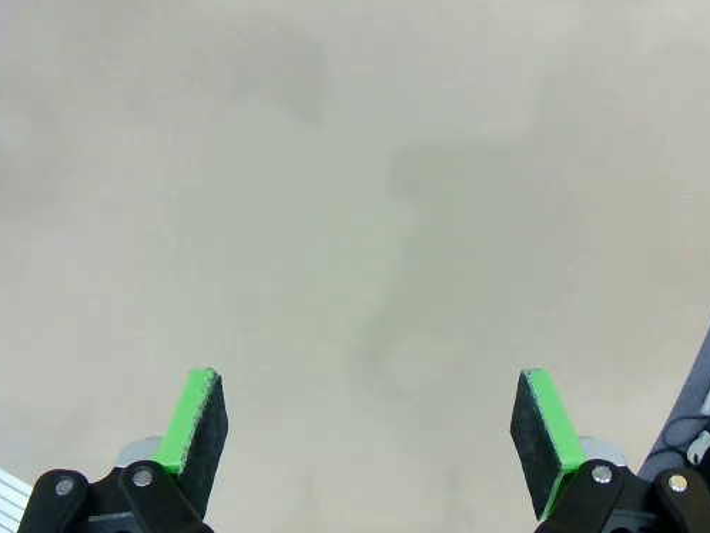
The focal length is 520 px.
What is the distance between the camera and the spot at pixel (367, 315) in cm? A rough figure will do. Format: JSON
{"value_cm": 32}
Camera distance of the spot at pixel (462, 476) in cm? A rough figure will do. Format: JSON
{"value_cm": 34}
Camera-to-spot at pixel (344, 44) range in cm? A rough figure will do. Format: JSON
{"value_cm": 29}
Out of the spot at pixel (351, 14) and the spot at pixel (291, 423), which is closer in? Format: JSON
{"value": "spot at pixel (351, 14)"}
Depth of the spot at pixel (398, 254) from the viewer in cm? A rough figure will do. Format: JSON
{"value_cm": 31}
Give the depth of the spot at pixel (640, 60) relative to the camera. Answer in cm. A rough figure will do. Format: JSON
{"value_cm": 28}
